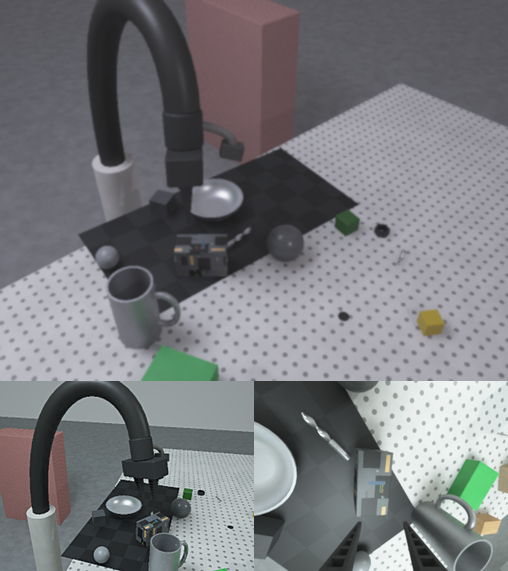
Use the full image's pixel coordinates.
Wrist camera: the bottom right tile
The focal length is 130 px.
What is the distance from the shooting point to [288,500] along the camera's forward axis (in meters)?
0.196

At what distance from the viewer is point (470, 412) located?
0.243 metres

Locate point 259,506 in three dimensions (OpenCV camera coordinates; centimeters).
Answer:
(-16.3, 4.1, 16.9)

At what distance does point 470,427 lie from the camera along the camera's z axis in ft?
0.823

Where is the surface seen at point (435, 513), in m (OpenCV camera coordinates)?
(0.097, 0.066, 0.224)

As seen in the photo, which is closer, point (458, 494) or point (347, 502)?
point (347, 502)

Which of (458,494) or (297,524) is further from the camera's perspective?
(458,494)

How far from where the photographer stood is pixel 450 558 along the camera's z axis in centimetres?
16.7

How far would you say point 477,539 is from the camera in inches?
6.37

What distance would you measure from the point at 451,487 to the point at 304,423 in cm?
29.3

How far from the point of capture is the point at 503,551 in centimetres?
171.0

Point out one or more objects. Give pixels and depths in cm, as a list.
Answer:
- block (473, 482): 24.7 cm
- box (372, 481): 16.0 cm
- cube (266, 534): 16.7 cm
- mug (452, 534): 17.8 cm
- ball (362, 562): 22.4 cm

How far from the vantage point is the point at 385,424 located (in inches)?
8.16

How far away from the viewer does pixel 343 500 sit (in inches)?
8.64

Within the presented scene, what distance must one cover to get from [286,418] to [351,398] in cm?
9.2

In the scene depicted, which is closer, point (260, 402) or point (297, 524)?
point (260, 402)

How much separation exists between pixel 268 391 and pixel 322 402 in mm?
61

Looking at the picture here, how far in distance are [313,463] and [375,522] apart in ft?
0.510
